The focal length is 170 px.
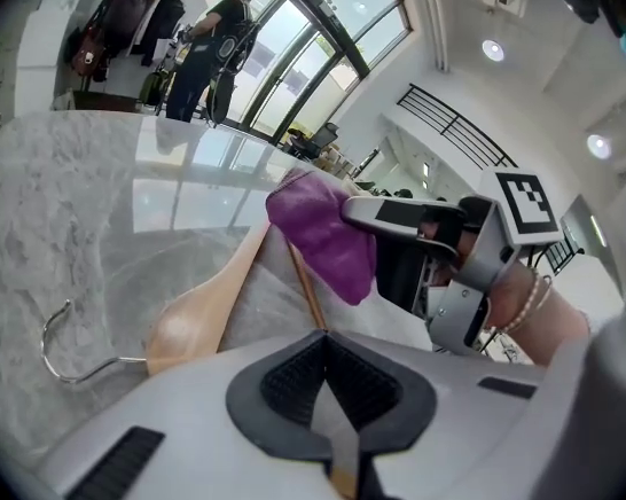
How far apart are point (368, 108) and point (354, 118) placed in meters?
0.50

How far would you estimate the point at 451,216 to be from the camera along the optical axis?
0.378 ft

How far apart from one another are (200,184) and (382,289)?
258mm

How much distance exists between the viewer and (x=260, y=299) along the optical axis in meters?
0.15

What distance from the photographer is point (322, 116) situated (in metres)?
3.54

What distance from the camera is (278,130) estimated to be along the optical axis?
326.5cm

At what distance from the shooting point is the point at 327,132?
10.091 feet

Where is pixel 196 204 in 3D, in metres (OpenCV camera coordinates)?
(-0.135, -0.051, 0.177)

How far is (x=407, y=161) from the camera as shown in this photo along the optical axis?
5.37 metres

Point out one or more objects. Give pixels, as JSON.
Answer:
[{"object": "wooden hanger", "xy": [204, 307]}]

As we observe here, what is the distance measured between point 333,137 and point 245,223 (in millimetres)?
3599

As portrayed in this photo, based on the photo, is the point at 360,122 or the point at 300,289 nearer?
the point at 300,289

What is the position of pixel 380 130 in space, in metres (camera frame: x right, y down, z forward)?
(2.029, -3.685, 4.429)

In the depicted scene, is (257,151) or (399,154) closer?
(257,151)

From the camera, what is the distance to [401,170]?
5686 mm

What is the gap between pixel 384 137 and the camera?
4825 mm

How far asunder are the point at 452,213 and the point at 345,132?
491.3 cm

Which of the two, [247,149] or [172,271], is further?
[247,149]
